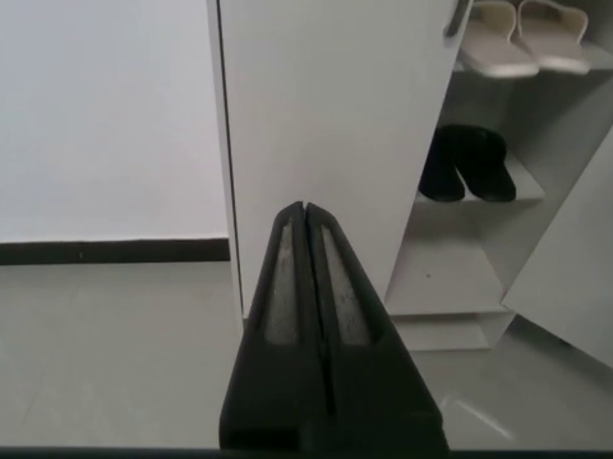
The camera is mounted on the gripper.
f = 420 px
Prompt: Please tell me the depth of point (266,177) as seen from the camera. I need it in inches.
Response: 19.7 inches or so.

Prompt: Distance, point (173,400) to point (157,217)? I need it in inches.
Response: Best guess: 14.4 inches.

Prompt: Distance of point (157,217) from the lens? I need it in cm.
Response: Approximately 86.1 centimeters.

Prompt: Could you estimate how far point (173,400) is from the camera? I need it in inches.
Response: I'd estimate 28.5 inches.

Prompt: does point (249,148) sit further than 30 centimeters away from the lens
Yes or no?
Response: yes

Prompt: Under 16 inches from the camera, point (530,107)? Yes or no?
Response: no

